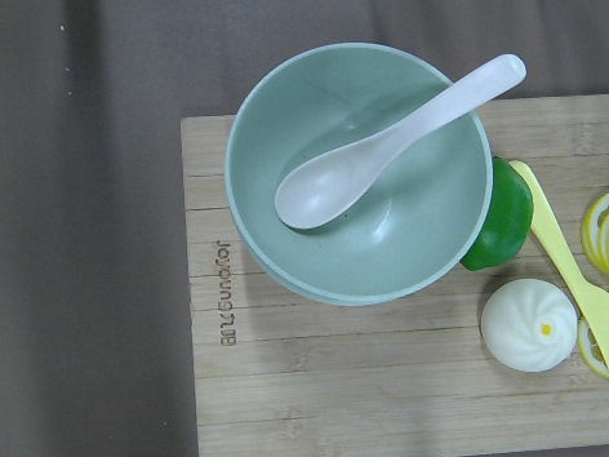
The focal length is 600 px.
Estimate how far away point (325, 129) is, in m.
0.35
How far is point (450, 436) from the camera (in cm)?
39.9
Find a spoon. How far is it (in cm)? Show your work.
Location: (325, 185)
Edges: (279, 217), (518, 57)
Size in pixels = √((518 − 279)² + (217 − 57)²) = 288 px
True size ≈ 14.9 cm
Distance = focal length × true size ÷ size in pixels = 600 × 14.9 ÷ 288 = 31.0 cm
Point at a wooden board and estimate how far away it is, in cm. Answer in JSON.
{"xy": [306, 384], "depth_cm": 39.7}
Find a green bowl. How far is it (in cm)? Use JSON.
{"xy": [337, 93], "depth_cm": 33.9}
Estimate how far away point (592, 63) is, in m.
0.43
